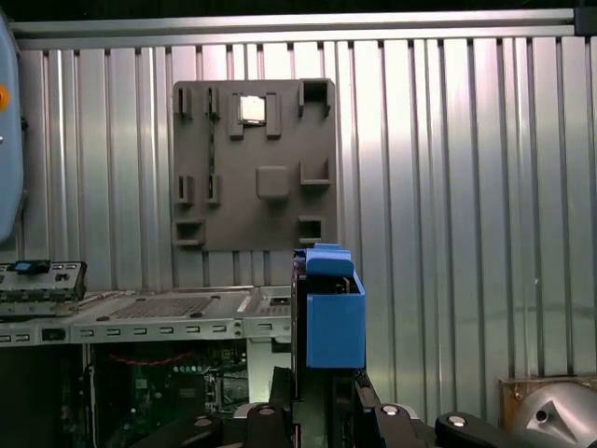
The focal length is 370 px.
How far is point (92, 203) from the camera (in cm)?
47.1
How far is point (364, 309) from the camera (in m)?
0.119
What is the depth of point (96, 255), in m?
0.471
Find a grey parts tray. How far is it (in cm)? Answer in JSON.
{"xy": [233, 212], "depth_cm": 46.8}
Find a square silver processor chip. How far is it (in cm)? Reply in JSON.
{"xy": [252, 106], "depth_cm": 45.9}
